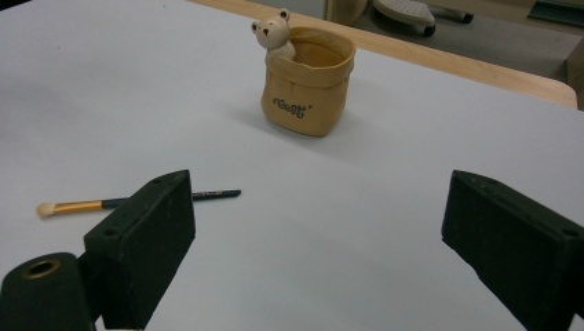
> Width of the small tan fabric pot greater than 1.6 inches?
Yes.
